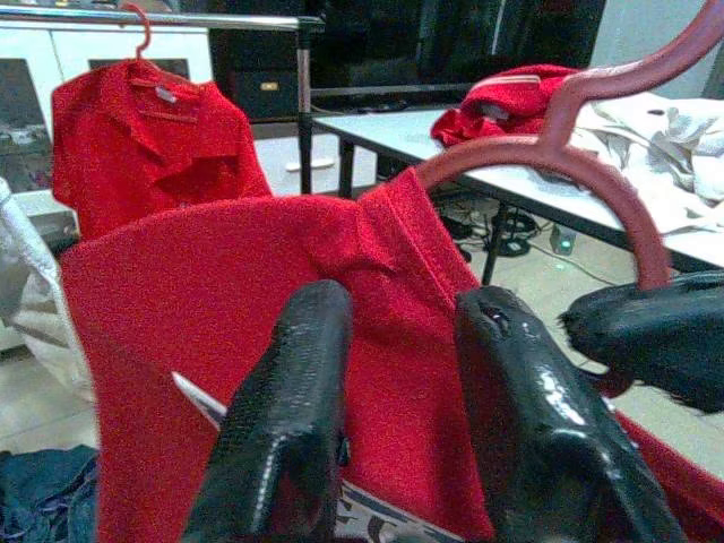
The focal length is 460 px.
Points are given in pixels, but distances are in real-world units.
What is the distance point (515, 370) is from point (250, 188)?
73.2 centimetres

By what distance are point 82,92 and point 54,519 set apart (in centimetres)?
79.4

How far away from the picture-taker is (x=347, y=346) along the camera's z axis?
8.0cm

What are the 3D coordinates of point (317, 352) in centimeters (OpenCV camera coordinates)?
(-0.7, 1.3, 7.0)

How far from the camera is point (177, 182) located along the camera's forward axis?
775 millimetres

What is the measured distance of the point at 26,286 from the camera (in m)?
0.69

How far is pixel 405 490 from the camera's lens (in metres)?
0.13

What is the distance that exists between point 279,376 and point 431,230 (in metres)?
0.07

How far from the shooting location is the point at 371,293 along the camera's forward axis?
0.410 ft

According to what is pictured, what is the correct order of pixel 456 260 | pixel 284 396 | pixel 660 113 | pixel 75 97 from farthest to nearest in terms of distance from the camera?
1. pixel 75 97
2. pixel 660 113
3. pixel 456 260
4. pixel 284 396

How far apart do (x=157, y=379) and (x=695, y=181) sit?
634 millimetres

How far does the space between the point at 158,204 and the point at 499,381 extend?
2.713 ft

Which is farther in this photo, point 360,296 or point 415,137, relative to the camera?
point 415,137

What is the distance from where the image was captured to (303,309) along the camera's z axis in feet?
0.27

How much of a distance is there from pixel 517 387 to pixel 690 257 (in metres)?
0.50

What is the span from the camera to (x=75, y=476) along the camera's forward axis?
3.156 feet

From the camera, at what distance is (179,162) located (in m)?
0.75

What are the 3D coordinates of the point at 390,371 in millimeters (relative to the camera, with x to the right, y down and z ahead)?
(8, 29, 131)

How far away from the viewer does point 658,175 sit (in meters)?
0.57

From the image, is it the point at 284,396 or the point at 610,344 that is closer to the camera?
the point at 284,396

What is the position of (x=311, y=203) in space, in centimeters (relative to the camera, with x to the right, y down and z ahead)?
(-1.5, -1.8, 12.8)

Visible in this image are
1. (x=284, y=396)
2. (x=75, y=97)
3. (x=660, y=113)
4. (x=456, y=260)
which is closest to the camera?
(x=284, y=396)

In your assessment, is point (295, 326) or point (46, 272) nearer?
point (295, 326)
